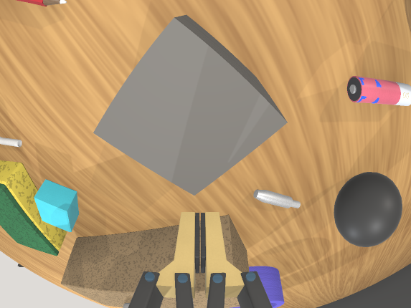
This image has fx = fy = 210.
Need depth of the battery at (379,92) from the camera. The estimated depth of the battery at (379,92) from the camera is 0.084 m.
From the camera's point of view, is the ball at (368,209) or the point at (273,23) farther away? Of the point at (273,23) and the ball at (368,209), the one sitting further away is the ball at (368,209).
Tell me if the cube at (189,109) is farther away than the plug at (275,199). no
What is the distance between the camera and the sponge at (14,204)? The sponge at (14,204) lies at roughly 0.117 m from the camera.
